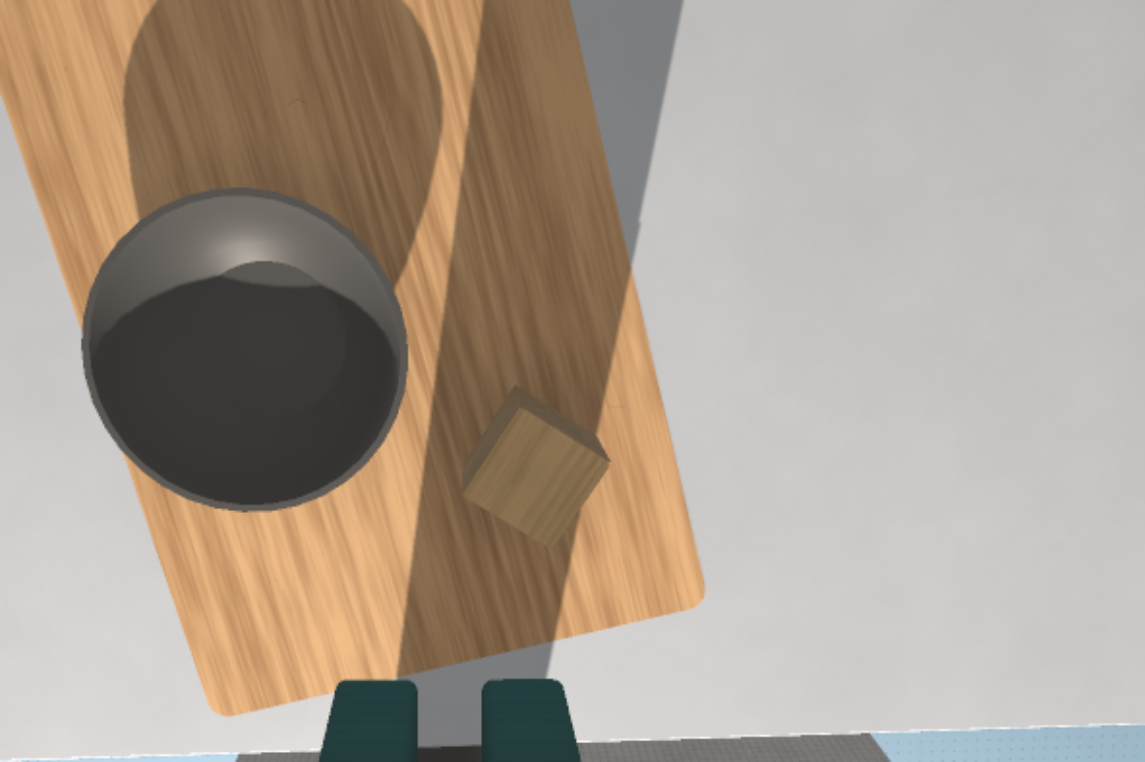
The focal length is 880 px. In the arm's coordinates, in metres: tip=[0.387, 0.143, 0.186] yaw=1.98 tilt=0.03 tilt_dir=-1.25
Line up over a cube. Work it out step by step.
Cube: pixel (534, 467)
Spot straight below the gripper: (466, 363)
Error right in the picture ≈ 0.027 m
Error up in the picture ≈ -0.033 m
Picture right, in the arm's axes = (cos(yaw), sin(yaw)) = (cos(1.98), sin(1.98)) = (-0.398, 0.917)
Picture up, in the arm's axes = (-sin(yaw), cos(yaw)) = (-0.917, -0.398)
Move = error right · picture right + error up · picture up = 0.027 · (-0.398, 0.917) + (-0.033) · (-0.917, -0.398) = (0.020, 0.038) m
Goal = tip + move = (0.387, 0.143) + (0.020, 0.038) = (0.407, 0.181) m
Length of the move = √(0.020² + 0.038²) = 0.043 m
Lined up already (within 0.02 m)? 0.043 ≥ 0.02, so no
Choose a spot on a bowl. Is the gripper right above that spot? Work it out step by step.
Bowl: pixel (244, 349)
Spot straight below the gripper: (466, 363)
Error right in the picture ≈ -0.093 m
Error up in the picture ≈ 0.006 m
Picture right, in the arm's axes = (cos(yaw), sin(yaw)) = (cos(1.98), sin(1.98)) = (-0.398, 0.917)
Picture up, in the arm's axes = (-sin(yaw), cos(yaw)) = (-0.917, -0.398)
Move = error right · picture right + error up · picture up = -0.093 · (-0.398, 0.917) + 0.006 · (-0.917, -0.398) = (0.032, -0.088) m
Goal = tip + move = (0.387, 0.143) + (0.032, -0.088) = (0.419, 0.055) m
Length of the move = √(0.032² + (-0.088)²) = 0.094 m
Lined up (within 0.02 m)? 0.094 ≥ 0.02, so no
